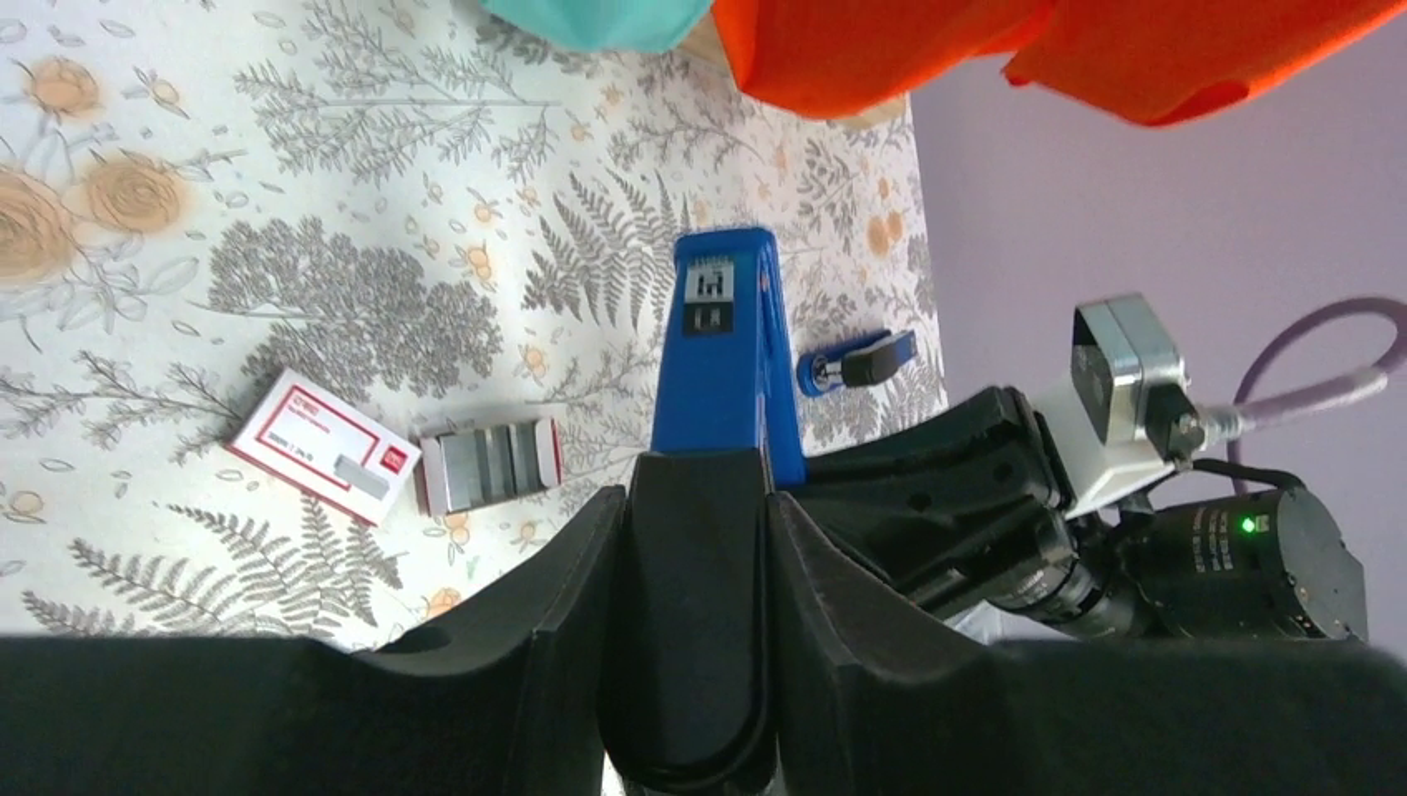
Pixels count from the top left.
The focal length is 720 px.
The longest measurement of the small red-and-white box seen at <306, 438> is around 3 inches.
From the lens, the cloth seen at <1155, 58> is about 12 inches away.
